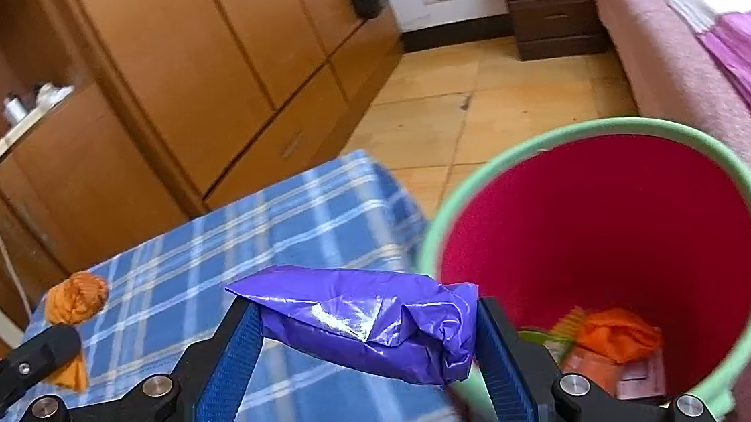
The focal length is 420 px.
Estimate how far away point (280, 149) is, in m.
1.279
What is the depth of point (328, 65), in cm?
153.9
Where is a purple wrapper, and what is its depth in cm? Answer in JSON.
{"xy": [372, 328], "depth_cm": 10.5}
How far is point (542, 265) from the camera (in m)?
0.384
